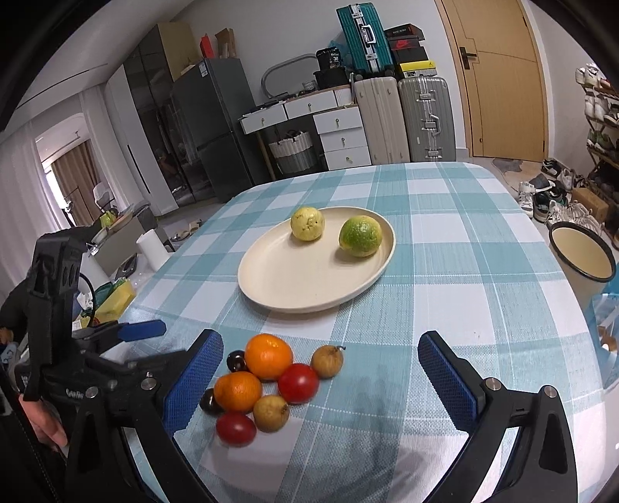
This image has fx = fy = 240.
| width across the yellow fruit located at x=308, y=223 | 1.9 in |
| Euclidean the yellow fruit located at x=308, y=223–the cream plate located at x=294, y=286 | 3.5 in |
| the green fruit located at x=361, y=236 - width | 1.9 in |
